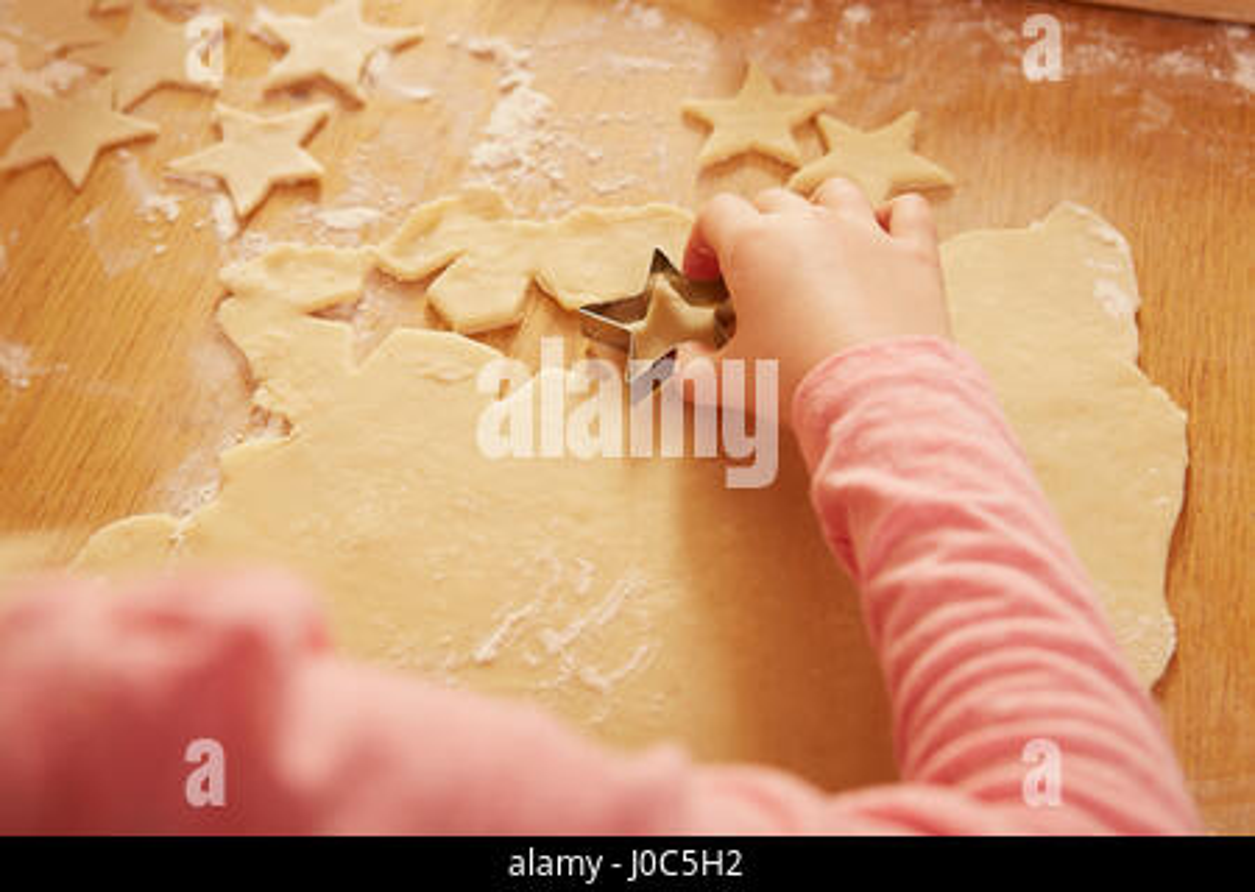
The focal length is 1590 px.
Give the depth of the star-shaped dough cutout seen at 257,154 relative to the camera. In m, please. 0.595 m
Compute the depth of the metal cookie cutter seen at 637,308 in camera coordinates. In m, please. 0.546 m
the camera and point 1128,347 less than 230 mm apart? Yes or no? No
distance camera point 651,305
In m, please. 0.542 m
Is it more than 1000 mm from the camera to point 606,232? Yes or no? No
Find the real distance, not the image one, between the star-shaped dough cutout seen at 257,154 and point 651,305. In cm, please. 16.7 cm
